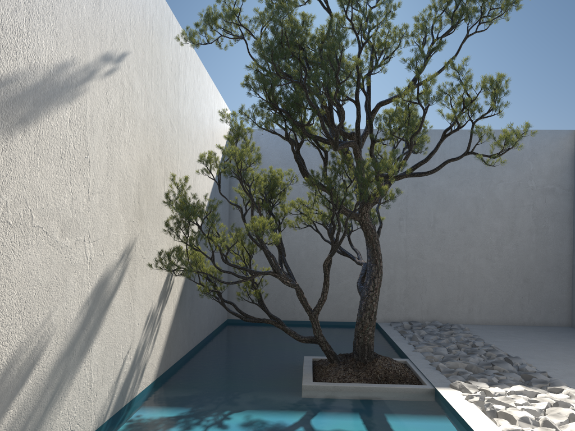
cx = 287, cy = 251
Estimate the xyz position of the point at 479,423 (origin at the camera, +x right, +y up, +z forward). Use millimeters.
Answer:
(1156, -1034, 2986)

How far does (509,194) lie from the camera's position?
22.9 ft

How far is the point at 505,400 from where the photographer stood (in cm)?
334

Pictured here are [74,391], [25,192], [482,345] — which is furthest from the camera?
[482,345]

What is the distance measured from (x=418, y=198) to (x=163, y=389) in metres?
4.66

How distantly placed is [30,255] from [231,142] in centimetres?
235

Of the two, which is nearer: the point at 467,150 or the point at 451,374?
the point at 467,150

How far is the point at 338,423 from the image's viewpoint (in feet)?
10.1

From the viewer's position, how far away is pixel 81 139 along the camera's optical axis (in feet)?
8.40

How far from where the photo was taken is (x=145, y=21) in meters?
3.50

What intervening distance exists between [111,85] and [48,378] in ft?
5.55

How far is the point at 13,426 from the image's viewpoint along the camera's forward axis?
6.58 ft

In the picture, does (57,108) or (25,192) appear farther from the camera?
(57,108)

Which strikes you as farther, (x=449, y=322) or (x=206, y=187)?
(x=449, y=322)

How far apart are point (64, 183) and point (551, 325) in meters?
6.75

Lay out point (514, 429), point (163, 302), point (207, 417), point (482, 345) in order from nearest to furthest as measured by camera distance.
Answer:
point (514, 429), point (207, 417), point (163, 302), point (482, 345)

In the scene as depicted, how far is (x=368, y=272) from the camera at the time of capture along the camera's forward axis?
4.17m

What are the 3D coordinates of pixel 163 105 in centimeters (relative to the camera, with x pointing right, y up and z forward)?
(-99, 116, 395)

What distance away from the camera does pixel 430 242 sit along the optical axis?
7035mm

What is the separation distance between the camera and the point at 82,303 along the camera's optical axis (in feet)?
8.53

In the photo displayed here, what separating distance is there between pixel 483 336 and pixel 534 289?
5.05 ft

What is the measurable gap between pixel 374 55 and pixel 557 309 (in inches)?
205

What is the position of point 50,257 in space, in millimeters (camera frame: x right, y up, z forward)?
(-1084, -26, 2268)
